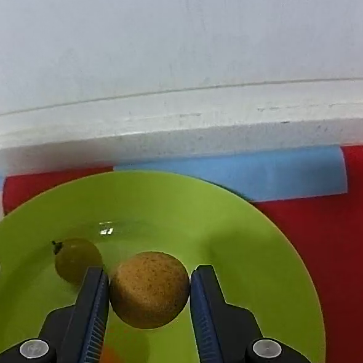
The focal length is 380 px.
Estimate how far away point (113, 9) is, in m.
0.191
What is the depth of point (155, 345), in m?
0.183
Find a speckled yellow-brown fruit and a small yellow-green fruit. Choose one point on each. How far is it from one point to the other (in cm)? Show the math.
Speckled yellow-brown fruit: pixel (149, 289), depth ≈ 10.6 cm
Small yellow-green fruit: pixel (76, 257), depth ≈ 20.2 cm
Gap in the image plane ≈ 4.2 cm
Depth gap = 20.2 - 10.6 = 9.6 cm
Total distance = √(gap in the image plane² + depth gap²) = √(4.2² + 9.6²) = 10.5 cm
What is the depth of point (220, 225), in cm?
21.1
